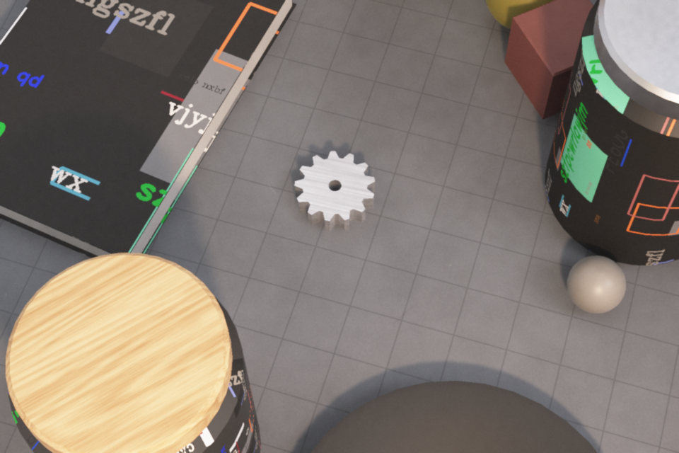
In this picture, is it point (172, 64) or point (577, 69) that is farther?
point (172, 64)

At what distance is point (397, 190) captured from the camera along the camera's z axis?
2.011 ft

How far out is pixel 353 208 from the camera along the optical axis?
596 millimetres

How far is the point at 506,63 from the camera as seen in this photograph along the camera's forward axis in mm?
646

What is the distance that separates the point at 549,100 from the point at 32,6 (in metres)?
0.278

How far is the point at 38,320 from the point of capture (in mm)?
449

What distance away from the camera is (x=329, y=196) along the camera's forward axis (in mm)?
599

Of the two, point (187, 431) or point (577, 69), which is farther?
point (577, 69)

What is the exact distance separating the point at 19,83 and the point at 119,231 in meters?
0.104

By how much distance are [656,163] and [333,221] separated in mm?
167

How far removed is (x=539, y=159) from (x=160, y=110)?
0.195 meters

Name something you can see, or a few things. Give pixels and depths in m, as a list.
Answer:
- jar (129, 363): 0.440 m
- block (546, 51): 0.603 m

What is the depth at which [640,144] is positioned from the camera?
0.499 m

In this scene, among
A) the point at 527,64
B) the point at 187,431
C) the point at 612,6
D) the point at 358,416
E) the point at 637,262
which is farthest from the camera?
the point at 527,64

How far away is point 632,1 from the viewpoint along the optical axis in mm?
493

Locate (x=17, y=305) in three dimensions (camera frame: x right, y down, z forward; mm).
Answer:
(-156, 38, 586)

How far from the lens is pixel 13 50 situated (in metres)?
0.635

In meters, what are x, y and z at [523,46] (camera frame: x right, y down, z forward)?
(0.094, -0.091, 0.616)
